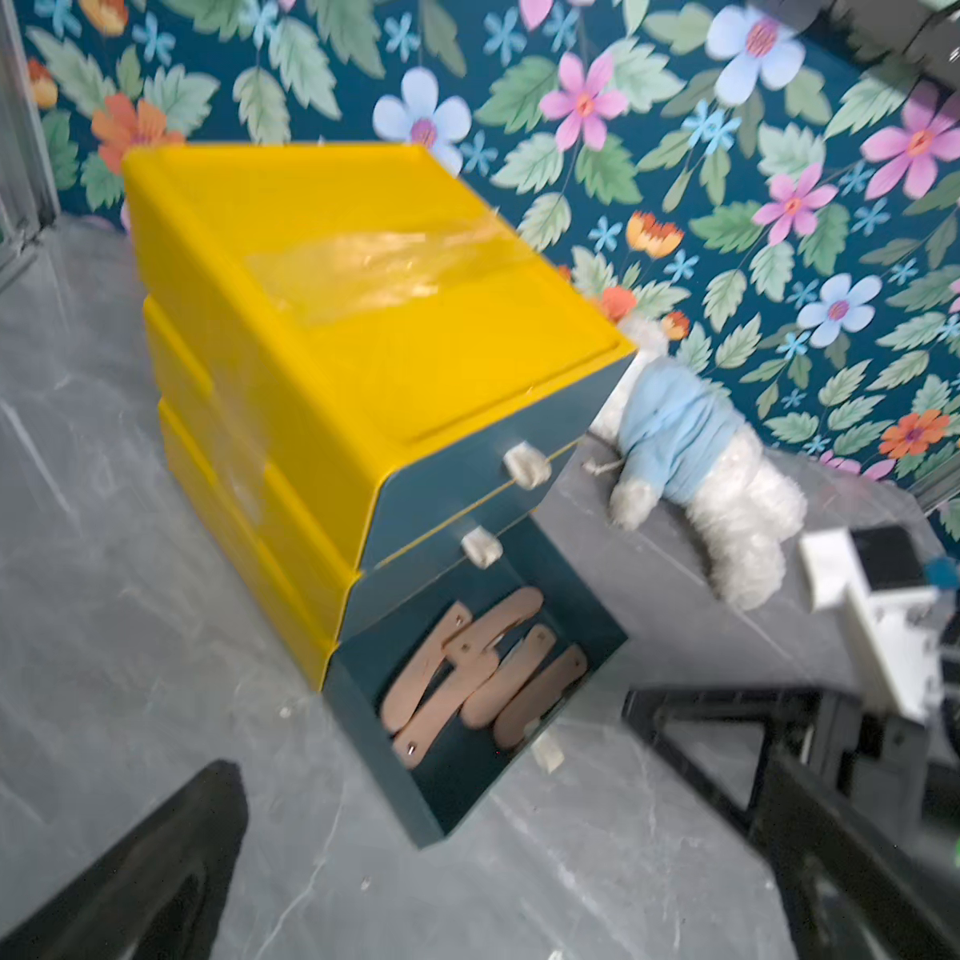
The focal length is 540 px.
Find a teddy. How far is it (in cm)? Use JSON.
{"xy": [670, 422], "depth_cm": 53.7}
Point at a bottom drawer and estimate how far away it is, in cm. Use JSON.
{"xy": [452, 788], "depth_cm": 34.7}
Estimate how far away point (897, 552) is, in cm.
23.7
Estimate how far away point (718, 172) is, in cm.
52.9
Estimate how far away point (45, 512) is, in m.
0.358
